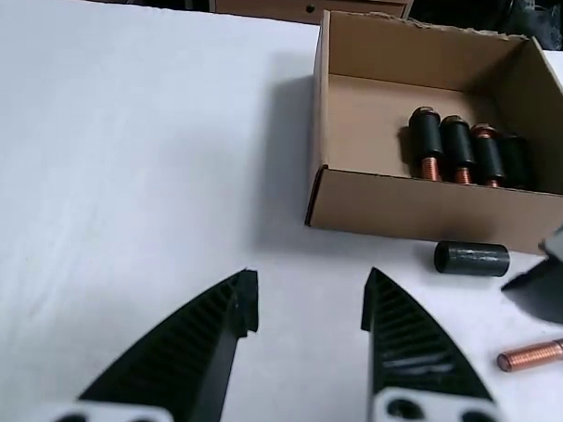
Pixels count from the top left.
Need depth of the spot at x=61, y=27 from the camera.
14.3 in.
Check whether the distance from the camera to the spot at x=369, y=108 exceeds 7 in.
Yep.
Give me the range from the camera to the spot at x=455, y=181.
10.9 in.
Could you figure out which of the spot at x=45, y=160 and the spot at x=402, y=144 is farther away?
The spot at x=402, y=144.
Camera distance of the spot at x=455, y=160?
10.9 in.
